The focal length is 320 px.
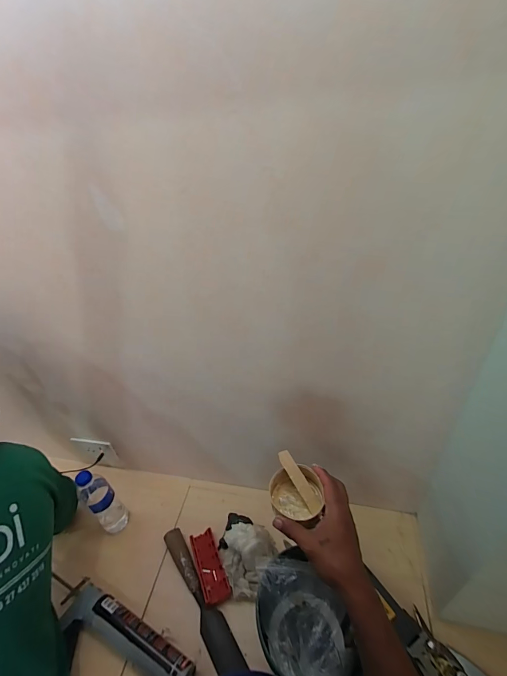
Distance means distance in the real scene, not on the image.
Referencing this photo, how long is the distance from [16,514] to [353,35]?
0.746m

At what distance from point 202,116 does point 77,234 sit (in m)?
0.259

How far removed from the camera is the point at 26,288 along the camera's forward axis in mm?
580

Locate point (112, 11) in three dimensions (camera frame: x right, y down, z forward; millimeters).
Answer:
(-139, -321, 319)

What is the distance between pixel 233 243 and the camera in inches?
18.09

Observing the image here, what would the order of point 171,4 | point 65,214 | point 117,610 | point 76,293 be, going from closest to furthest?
point 171,4 → point 65,214 → point 76,293 → point 117,610

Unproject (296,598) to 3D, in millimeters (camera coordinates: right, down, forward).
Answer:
(66, 401, 499)

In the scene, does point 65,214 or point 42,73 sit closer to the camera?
point 42,73

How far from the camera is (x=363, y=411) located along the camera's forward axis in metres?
0.595

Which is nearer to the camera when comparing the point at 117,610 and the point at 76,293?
the point at 76,293

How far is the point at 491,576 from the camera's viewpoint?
0.565 m

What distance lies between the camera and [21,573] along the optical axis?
481mm

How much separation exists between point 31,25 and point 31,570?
0.708 metres

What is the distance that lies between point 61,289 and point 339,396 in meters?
0.523

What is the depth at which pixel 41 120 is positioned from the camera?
15.75 inches

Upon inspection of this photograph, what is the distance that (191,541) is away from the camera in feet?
2.386

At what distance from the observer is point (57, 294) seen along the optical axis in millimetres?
569

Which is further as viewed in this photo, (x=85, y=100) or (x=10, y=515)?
(x=10, y=515)

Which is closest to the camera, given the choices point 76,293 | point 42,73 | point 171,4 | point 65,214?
point 171,4

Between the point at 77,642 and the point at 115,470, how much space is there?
357 mm

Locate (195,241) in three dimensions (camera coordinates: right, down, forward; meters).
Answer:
(-0.083, -0.138, 0.463)

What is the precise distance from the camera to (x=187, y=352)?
606 millimetres

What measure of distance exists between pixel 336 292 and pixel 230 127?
0.251 metres
